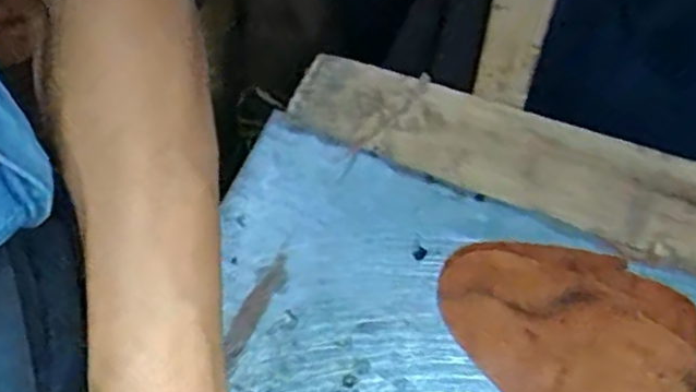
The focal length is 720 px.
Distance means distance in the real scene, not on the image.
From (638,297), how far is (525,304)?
0.228 feet

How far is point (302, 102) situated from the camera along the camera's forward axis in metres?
0.539

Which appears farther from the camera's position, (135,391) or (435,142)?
(435,142)

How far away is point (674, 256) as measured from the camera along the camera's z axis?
18.08 inches

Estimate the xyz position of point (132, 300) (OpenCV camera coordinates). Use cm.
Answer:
(-8.1, 3.9, 26.6)

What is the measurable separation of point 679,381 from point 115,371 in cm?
32.1

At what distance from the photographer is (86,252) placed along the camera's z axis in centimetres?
27.0

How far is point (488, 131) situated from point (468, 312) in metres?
0.146

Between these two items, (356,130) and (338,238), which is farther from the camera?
(356,130)

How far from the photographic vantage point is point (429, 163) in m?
0.505

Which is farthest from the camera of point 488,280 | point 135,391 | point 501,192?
point 501,192

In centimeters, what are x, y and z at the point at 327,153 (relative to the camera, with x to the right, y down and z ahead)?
(-1.4, -2.9, 49.4)

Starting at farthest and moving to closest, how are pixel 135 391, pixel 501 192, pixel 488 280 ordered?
1. pixel 501 192
2. pixel 488 280
3. pixel 135 391

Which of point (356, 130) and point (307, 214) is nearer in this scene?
point (307, 214)

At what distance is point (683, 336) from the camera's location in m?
0.427

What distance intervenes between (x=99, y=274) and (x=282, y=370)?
180 mm

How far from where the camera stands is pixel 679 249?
463 millimetres

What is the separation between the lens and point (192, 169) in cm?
28.2

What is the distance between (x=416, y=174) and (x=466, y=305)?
99 millimetres

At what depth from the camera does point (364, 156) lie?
49.7 centimetres

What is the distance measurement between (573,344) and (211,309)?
0.782 ft

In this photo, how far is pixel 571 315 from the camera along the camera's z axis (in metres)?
0.432

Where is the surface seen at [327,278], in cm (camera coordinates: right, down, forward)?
(-1.3, 5.3, 45.4)
